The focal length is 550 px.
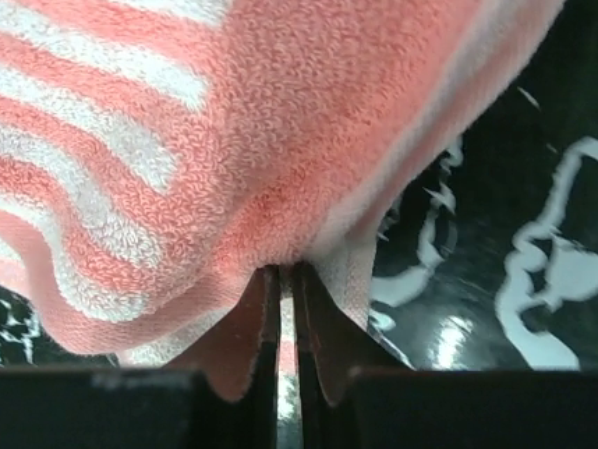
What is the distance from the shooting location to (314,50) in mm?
122

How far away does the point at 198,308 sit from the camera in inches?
6.45

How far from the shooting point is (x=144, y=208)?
0.150 meters

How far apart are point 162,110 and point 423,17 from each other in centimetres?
6.9

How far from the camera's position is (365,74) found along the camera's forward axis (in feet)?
0.397

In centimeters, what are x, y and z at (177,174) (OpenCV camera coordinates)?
(-3.2, -1.3, 14.4)

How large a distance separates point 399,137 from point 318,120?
21mm

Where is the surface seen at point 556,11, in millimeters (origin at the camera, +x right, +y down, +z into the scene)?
(48, -39, 99)

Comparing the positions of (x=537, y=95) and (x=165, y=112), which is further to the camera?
(x=165, y=112)

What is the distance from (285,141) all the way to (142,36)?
0.044 meters

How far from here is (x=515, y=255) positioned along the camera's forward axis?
0.420 ft

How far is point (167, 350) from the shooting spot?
170mm

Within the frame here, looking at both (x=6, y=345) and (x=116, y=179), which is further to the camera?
(x=6, y=345)

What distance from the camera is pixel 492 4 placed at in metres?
0.103

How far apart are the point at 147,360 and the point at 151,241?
0.142 ft

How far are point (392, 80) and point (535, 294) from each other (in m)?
0.062

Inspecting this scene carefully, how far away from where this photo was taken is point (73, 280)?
16.3cm

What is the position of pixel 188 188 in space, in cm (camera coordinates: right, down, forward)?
(-2.9, -0.9, 14.4)

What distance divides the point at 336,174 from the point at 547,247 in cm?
5.1

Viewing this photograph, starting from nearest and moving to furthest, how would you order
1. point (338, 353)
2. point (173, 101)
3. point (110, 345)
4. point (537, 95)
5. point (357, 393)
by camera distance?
point (357, 393), point (338, 353), point (537, 95), point (173, 101), point (110, 345)

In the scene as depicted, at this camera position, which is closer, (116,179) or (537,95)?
(537,95)

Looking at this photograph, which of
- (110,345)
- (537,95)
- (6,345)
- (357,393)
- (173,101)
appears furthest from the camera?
(6,345)

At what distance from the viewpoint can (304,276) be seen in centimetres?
12.8
